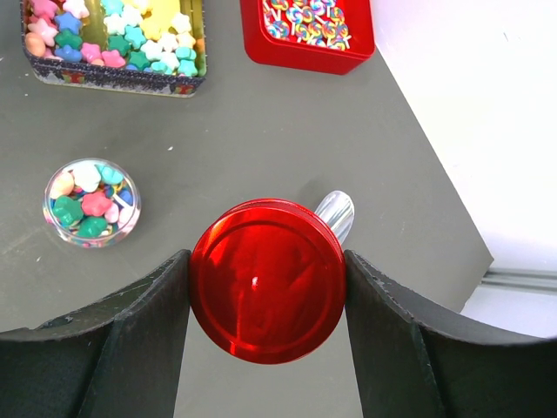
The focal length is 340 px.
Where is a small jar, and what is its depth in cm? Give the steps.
Pixel: (91, 204)
Edge pixels: (58, 170), (125, 236)
Span in pixels = sqrt((125 - 58)^2 + (236 - 170)^2) = 94 px
True span ≈ 7.8 cm
Depth = focal length * true span / span in pixels = 340 * 7.8 / 94 = 28.2 cm
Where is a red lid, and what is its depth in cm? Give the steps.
Pixel: (267, 273)
Edge pixels: (190, 281), (345, 281)
Span in pixels = 345 - 190 = 155 px
True span ≈ 5.9 cm
Depth = focal length * true span / span in pixels = 340 * 5.9 / 155 = 12.9 cm
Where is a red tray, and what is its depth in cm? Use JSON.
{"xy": [267, 50], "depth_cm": 44.4}
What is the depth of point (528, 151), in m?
0.514
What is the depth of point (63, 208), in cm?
27.0
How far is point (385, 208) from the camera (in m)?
0.558
